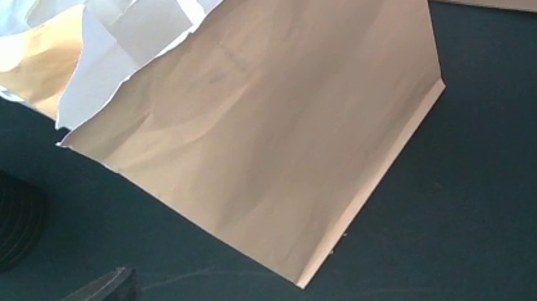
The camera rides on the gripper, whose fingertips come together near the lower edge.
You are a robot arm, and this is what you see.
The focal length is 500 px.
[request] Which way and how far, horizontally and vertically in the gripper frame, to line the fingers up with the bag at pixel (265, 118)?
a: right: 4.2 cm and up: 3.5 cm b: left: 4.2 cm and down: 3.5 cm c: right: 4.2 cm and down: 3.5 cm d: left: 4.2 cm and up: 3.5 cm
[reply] b
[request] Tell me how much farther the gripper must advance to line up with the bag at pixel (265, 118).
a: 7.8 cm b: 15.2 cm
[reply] b
